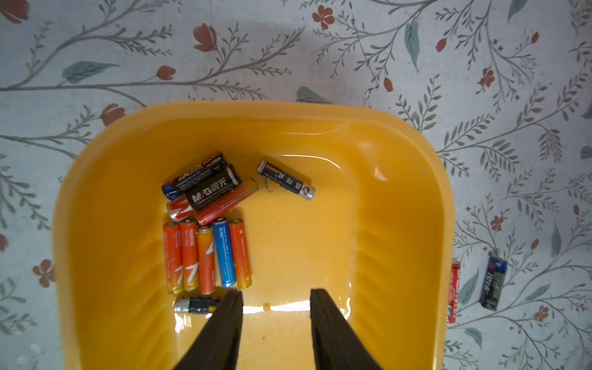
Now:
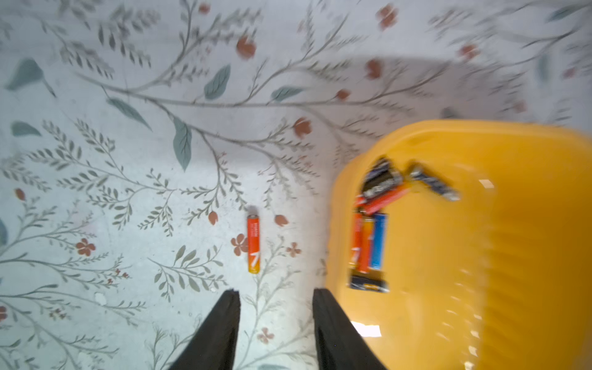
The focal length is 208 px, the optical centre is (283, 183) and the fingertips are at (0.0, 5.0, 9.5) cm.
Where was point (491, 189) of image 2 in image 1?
[354, 182]
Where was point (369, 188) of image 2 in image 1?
[195, 192]
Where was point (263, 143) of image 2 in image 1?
[61, 138]
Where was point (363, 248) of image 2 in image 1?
[202, 264]
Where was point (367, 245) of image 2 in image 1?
[206, 260]
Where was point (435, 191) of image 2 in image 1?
[290, 188]
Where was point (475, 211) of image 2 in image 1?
[339, 208]
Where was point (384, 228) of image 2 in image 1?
[228, 237]
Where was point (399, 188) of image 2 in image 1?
[238, 189]
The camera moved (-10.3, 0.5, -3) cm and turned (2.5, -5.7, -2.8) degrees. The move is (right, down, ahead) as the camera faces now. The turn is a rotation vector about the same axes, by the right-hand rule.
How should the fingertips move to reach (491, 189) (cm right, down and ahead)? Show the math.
Same point in image 1: (354, 182)
Lens distortion: small
Without the rotation = (354, 182) rotated by (-2.5, 5.7, 2.8) degrees = (378, 195)
Parallax in x = 378 - 491 = -113 px
Pixels from centre = 378 - 283 = 95 px
Depth = (focal length × move right - pixels from centre × move ahead) / parallax = (208 × (-10.3) - 95 × (-3)) / (-113) = (-2142.4 - (-285)) / (-113) = -1857.4 / (-113) = 16.4 cm
Right of the camera ≈ 16.6 cm
Down from the camera ≈ 0.5 cm
From the fingertips = (right, down, depth) - fingertips = (16.6, 0.5, 16.4) - (0.0, 5.0, 9.5) = (16.6, -4.5, 6.9) cm
Is that point where the fingertips would close? no
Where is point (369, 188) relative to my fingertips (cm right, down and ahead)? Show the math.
Same point in image 1: (195, 192)
Lens distortion: small
Without the rotation = (195, 192) rotated by (-2.5, 5.7, 2.8) degrees = (218, 197)
Parallax in x = 218 - 369 = -151 px
Pixels from centre = 218 - 283 = -65 px
Depth = (focal length × move right - pixels from centre × move ahead) / parallax = (208 × (-10.3) - (-65) × (-3)) / (-151) = (-2142.4 - 195) / (-151) = -2337.4 / (-151) = 15.5 cm
Right of the camera = (x - centre x) × depth / focal length = (369 - 283) × 15.5 / 208 = 6.4 cm
Down from the camera = (y - centre y) × depth / focal length = (188 - 183) × 15.5 / 208 = 0.4 cm
From the fingertips = (right, down, depth) - fingertips = (6.4, 0.4, 15.5) - (0.0, 5.0, 9.5) = (6.4, -4.6, 6.0) cm
Is that point where the fingertips would close? no
